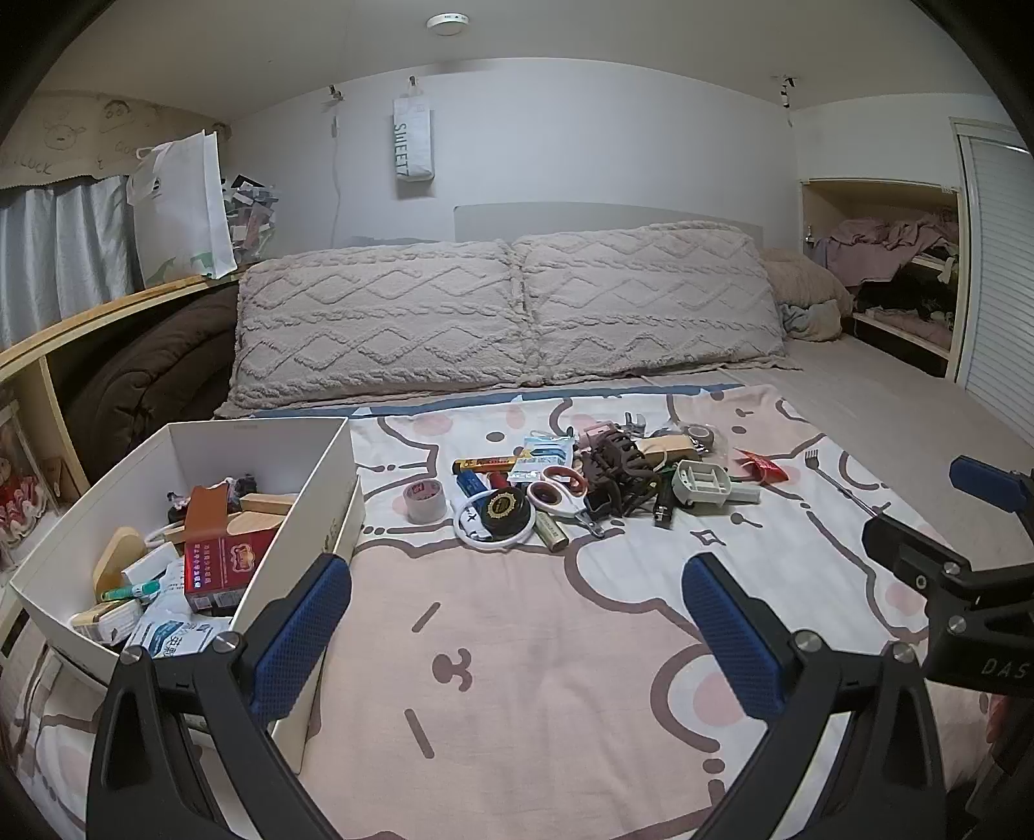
Q1. in this photo, which way does the round black tin at (505,510) have to slide to end up at the grey-green holder at (703,486): right or left?
A1. right

Q2. If the robot picked up the white box at (194,452), which horizontal direction would it need to carry it to reach the tape roll?
A2. right

Q3. Using the red carton at (220,568) as the anchor, say whether the tape roll is right or left of it in the image.
A3. right

Q4. Going by the image alone, is the tape roll on the right or the left of the red packet?
A4. left

Q5. is the tape roll narrow enough for a gripper opening of 1.8 cm? Answer yes or no.
A5. no

